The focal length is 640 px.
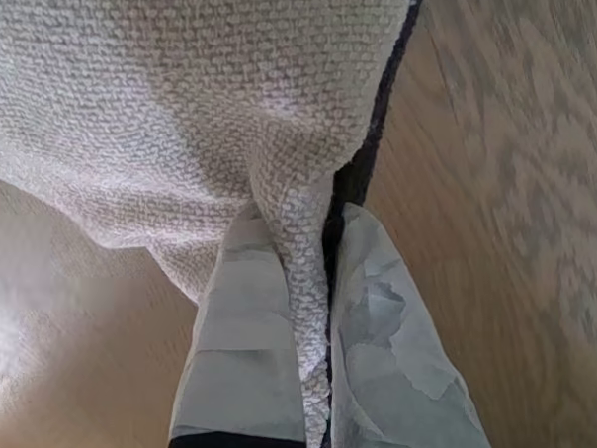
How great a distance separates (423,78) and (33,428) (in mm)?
746

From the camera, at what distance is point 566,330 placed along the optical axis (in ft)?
1.278

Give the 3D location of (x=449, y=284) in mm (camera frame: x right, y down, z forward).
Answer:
(92, 38, 403)

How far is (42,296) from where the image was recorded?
0.617 meters

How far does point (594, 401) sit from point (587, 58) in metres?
0.226

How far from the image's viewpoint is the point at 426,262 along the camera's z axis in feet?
1.314

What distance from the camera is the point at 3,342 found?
0.714m

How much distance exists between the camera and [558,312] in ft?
1.258

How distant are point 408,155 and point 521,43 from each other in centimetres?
8.4

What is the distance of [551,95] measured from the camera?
1.022 feet

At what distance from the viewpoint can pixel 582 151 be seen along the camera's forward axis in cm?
32.2

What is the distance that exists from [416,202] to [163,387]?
14.55 inches

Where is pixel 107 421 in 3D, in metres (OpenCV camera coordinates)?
(-0.229, 0.234, 0.726)

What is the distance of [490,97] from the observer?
0.323 meters

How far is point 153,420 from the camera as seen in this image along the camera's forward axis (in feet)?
2.228

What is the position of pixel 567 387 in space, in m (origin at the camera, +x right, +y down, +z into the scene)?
(0.170, 0.104, 0.415)
